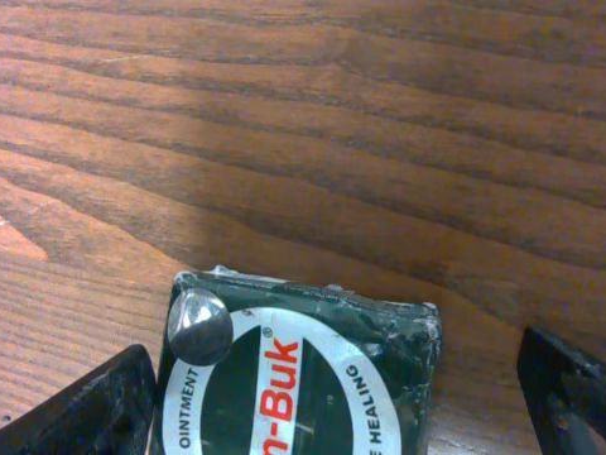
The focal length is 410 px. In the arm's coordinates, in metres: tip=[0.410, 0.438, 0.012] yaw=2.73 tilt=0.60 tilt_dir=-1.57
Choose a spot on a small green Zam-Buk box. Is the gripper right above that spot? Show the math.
Small green Zam-Buk box: at (318, 386)
Going straight down, the gripper lands at: (326, 375)
Error right in the picture ~ 0.001 m
Error up in the picture ~ -0.001 m
Picture right, in the arm's axes = (cos(yaw), sin(yaw)) = (cos(2.73), sin(2.73)) = (-0.916, 0.400)
Picture up, in the arm's axes = (-sin(yaw), cos(yaw)) = (-0.400, -0.916)
Move = error right * picture right + error up * picture up = 0.001 * (-0.916, 0.400) + (-0.001) * (-0.400, -0.916) = (-0.001, 0.001) m
Goal = tip + move = (0.410, 0.438) + (-0.001, 0.001) = (0.409, 0.439) m
Length of the move = sqrt((-0.001)**2 + 0.001**2) = 0.001 m
Lined up (within 0.02 m)? 0.001 < 0.02, so yes
